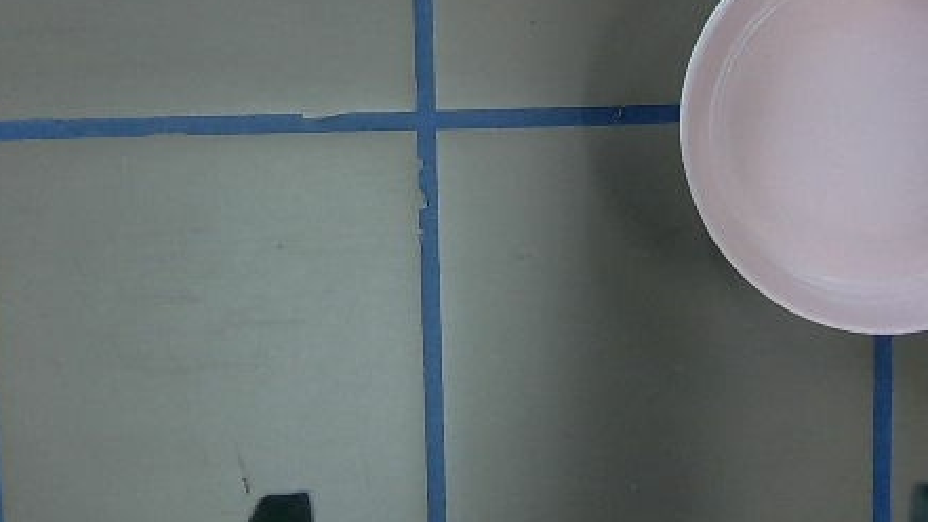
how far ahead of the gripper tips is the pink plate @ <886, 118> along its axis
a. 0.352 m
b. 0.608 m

a. 0.352 m

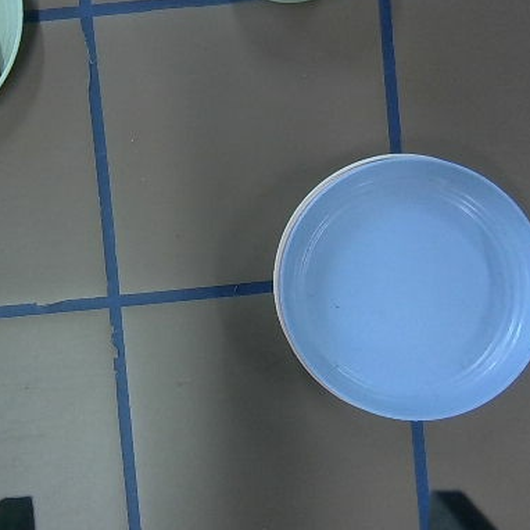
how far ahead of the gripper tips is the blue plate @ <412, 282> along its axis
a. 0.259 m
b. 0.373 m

b. 0.373 m

